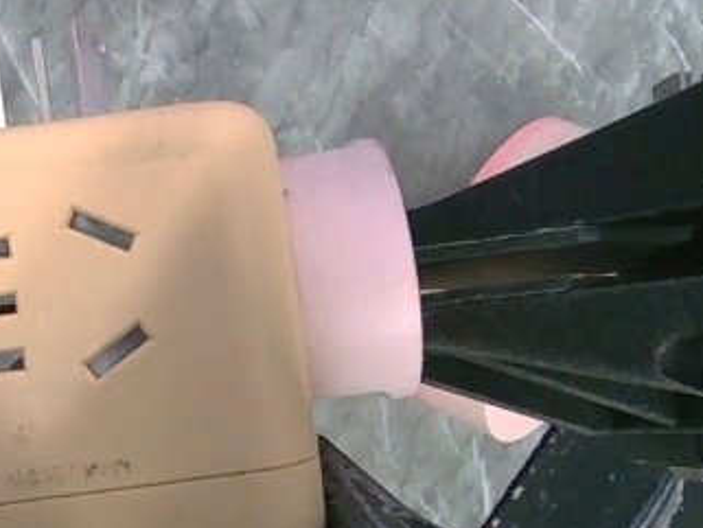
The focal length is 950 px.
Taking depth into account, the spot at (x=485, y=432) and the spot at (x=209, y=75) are 6.6 in apart.
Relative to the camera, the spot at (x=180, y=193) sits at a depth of 4.2 in.
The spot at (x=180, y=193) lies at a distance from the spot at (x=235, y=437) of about 1.1 in.
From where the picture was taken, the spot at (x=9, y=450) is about 3.9 in away.
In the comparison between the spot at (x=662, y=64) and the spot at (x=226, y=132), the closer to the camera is the spot at (x=226, y=132).
